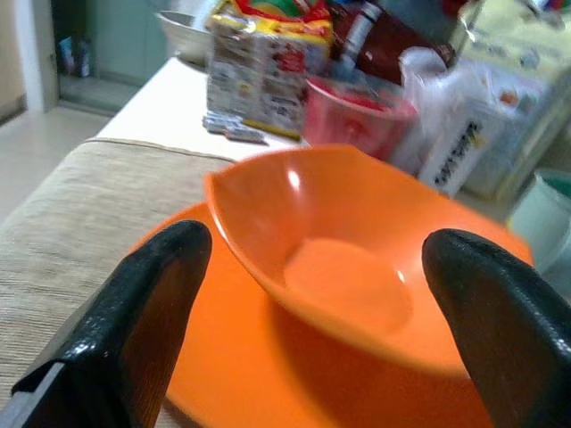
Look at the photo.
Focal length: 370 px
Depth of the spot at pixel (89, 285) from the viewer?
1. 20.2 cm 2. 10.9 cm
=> 1
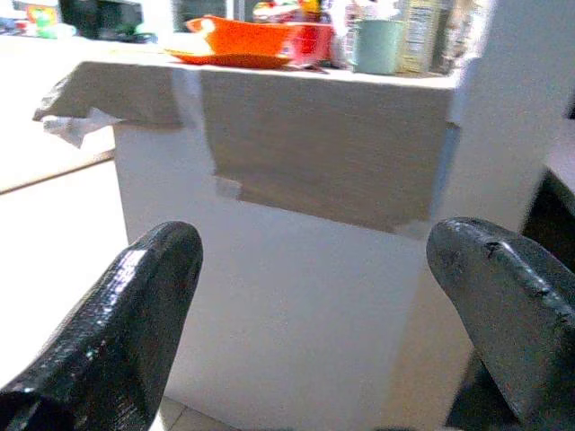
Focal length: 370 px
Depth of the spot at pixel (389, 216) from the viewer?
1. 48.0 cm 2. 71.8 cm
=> 1
